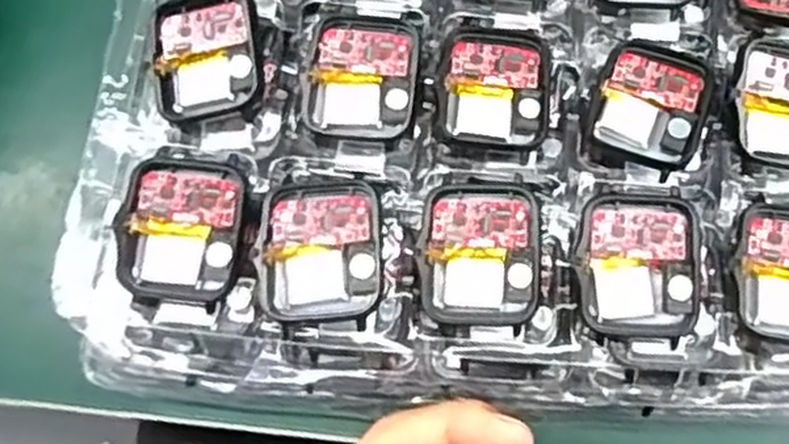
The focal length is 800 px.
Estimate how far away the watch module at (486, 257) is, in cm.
25.1
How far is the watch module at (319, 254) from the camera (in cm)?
25.0
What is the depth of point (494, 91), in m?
0.27
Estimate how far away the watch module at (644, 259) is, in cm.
25.1
